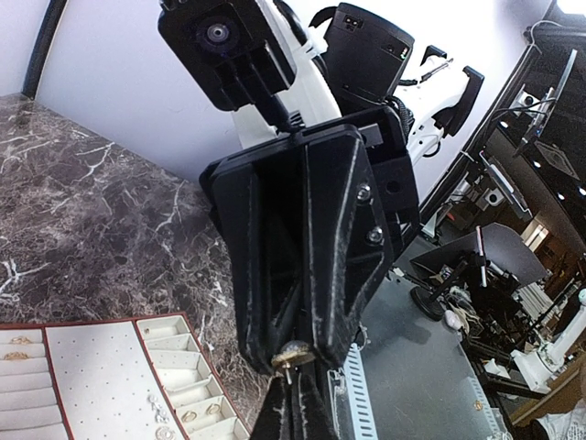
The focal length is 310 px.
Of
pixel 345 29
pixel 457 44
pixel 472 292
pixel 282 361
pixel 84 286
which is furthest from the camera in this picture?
pixel 472 292

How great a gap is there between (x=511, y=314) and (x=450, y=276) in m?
3.451

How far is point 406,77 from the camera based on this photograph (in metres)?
0.314

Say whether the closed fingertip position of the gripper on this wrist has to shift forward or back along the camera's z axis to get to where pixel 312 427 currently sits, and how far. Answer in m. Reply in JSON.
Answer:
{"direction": "back", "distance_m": 0.029}

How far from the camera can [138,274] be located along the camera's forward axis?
0.351m

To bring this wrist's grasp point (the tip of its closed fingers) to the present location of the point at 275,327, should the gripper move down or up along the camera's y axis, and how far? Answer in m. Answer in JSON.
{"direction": "up", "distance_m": 0.023}

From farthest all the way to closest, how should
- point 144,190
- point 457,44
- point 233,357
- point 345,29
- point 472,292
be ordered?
point 472,292
point 457,44
point 144,190
point 233,357
point 345,29

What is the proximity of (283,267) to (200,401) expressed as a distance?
0.771 feet

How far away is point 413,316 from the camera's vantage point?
652 millimetres

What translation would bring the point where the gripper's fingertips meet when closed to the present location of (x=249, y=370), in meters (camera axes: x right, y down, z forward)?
(-0.043, 0.115, 0.236)

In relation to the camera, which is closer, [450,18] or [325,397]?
[325,397]

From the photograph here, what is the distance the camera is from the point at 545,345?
0.655 meters

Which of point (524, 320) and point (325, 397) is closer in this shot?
point (325, 397)

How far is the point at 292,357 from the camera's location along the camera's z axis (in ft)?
0.271

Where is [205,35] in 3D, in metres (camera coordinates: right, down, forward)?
(-0.029, -0.067, 0.097)

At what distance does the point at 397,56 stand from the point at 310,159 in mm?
116

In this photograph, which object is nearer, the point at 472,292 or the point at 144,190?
the point at 144,190

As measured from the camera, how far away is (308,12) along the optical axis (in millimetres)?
524

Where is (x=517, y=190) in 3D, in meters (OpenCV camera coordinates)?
(0.519, -0.070, 0.567)

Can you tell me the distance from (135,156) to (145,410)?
0.500 metres

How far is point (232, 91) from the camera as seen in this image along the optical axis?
0.117 meters

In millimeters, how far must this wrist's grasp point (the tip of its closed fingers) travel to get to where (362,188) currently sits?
75

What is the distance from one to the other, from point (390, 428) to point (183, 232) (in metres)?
0.417

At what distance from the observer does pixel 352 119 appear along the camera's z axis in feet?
0.441

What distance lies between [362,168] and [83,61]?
739 mm

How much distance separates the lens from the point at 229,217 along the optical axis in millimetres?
115

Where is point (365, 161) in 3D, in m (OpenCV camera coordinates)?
(0.032, -0.024, 0.122)
